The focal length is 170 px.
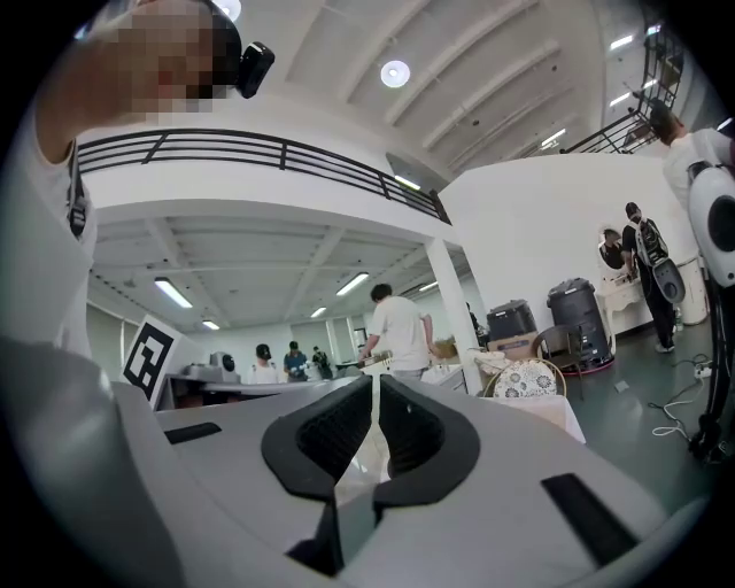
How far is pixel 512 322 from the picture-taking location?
5.869 ft

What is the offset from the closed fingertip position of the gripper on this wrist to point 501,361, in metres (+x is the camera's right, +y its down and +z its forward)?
(1.313, 0.645, 1.357)

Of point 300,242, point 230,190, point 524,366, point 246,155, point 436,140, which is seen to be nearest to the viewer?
point 524,366

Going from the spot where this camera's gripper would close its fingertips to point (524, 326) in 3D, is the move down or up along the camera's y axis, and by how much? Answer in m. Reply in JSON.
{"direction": "down", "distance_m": 0.363}

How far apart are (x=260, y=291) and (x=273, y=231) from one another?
190.7cm

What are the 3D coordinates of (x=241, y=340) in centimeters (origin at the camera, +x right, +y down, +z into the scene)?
(-395.6, 144.6, 441.5)

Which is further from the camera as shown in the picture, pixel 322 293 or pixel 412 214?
pixel 322 293

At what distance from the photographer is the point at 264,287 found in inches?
121.70

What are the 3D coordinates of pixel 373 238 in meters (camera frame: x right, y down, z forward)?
(0.015, -0.827, 2.565)

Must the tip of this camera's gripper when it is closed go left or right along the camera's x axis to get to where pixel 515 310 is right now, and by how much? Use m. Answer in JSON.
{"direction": "right", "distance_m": 1.746}

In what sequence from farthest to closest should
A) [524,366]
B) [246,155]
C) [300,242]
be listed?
[300,242]
[246,155]
[524,366]

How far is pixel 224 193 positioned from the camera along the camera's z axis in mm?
958

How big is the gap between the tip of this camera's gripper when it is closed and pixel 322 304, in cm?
528.6

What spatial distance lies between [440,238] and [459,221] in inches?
35.45

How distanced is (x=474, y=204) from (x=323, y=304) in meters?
4.622

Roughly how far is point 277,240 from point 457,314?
2.551 meters

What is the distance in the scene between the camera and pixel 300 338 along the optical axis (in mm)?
5173

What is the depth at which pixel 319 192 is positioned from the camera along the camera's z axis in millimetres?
1472

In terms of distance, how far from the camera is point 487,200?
98.05 inches

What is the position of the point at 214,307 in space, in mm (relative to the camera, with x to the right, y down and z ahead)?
(-3506, 322, 3043)

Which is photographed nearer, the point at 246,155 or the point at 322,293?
the point at 246,155

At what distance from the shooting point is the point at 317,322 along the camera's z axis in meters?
5.591

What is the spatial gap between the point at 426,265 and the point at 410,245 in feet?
4.665

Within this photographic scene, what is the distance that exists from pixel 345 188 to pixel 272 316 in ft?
14.959

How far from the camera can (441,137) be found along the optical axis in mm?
3988

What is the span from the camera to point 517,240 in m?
2.189

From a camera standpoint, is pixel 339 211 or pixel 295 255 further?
pixel 295 255
